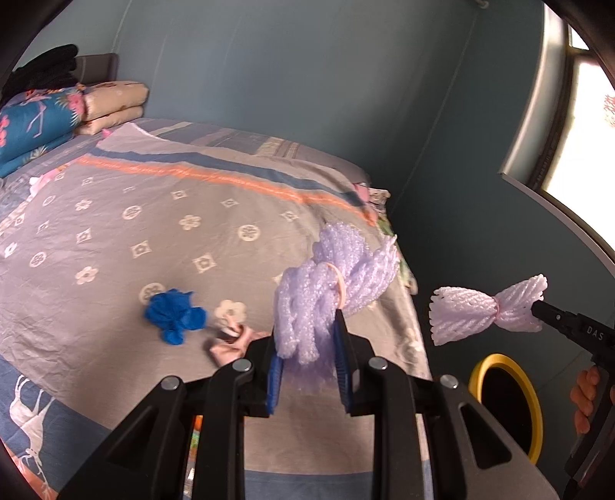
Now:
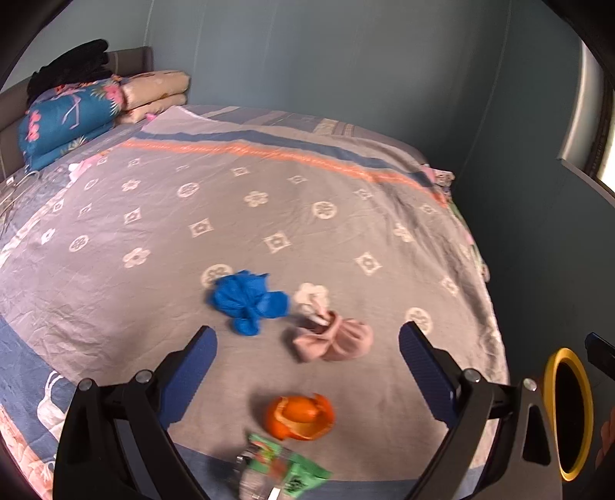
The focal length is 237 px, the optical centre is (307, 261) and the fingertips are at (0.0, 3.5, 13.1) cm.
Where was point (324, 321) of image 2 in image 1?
[234, 333]
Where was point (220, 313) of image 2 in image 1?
[154, 325]
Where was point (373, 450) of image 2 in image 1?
[286, 447]
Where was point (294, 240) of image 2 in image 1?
[219, 261]
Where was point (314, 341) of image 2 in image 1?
[228, 349]
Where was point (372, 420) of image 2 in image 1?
[283, 420]
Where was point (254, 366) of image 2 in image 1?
[181, 370]
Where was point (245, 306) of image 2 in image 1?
[171, 319]
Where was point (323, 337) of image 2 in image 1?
[235, 346]
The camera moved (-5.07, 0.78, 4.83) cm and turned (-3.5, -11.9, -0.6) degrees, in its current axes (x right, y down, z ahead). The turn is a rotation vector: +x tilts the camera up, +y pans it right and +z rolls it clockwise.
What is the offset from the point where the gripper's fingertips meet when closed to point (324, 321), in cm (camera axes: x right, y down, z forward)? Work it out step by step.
Same point in image 1: (234, 333)
Lens distortion: too large to triangulate
Estimated depth ~ 25.0 cm
Right of the camera ~ 1.8 cm
Down from the camera ~ 6.5 cm
From the fingertips = (right, down, depth) - fingertips = (1.8, 6.5, 25.0) - (0.0, 3.5, 13.1) = (1.8, 3.0, 11.9) cm
If I closed now, would that point be between the fingertips? no
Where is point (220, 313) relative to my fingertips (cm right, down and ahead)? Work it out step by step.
Same point in image 1: (154, 325)
Lens distortion: too large to triangulate
Estimated depth ~ 27.7 cm
Right of the camera ~ -10.9 cm
Down from the camera ~ 6.5 cm
From the fingertips = (right, down, depth) - fingertips = (-10.9, 6.5, 27.7) - (0.0, 3.5, 13.1) = (-10.9, 3.0, 14.6) cm
If I closed now, would that point be between the fingertips? no
